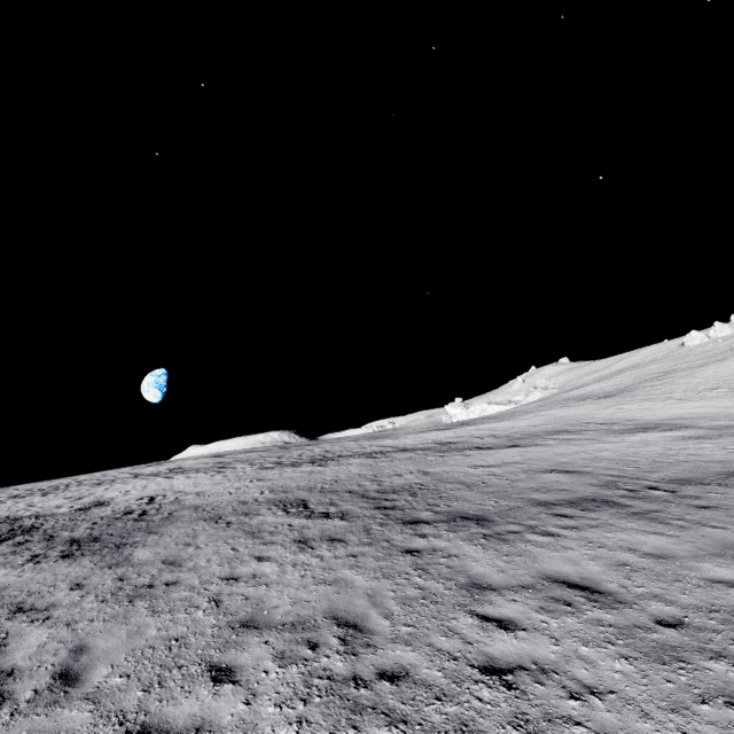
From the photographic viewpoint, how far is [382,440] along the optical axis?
4034cm

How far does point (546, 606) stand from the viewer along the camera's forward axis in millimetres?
6039

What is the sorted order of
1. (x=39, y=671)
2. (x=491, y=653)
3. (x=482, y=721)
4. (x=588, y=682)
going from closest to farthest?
1. (x=482, y=721)
2. (x=588, y=682)
3. (x=491, y=653)
4. (x=39, y=671)

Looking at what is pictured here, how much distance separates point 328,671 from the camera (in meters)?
4.91

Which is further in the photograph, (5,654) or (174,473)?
(174,473)

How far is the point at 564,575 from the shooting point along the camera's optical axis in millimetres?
7023

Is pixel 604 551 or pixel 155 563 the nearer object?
pixel 604 551

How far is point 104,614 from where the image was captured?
23.0 ft

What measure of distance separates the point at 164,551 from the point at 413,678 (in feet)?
28.4

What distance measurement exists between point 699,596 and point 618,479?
8469mm

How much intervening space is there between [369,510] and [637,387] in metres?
45.2

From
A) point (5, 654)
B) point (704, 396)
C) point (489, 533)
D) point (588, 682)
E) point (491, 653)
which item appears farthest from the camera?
point (704, 396)

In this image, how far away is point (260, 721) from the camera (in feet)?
13.7

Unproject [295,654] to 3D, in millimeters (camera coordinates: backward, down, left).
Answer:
(-5328, 4171, 1041)

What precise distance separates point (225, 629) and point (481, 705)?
4.20 m

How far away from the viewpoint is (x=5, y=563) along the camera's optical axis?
10891mm

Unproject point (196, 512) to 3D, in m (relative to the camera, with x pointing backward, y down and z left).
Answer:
(-15.01, 5.93, 6.96)

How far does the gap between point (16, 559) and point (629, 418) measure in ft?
116

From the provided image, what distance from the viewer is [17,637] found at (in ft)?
21.3

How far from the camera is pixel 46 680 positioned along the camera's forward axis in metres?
5.22

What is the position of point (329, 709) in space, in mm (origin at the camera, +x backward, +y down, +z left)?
(-4285, 3997, 435)

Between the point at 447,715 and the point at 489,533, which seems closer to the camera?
the point at 447,715

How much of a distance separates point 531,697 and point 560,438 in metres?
22.8
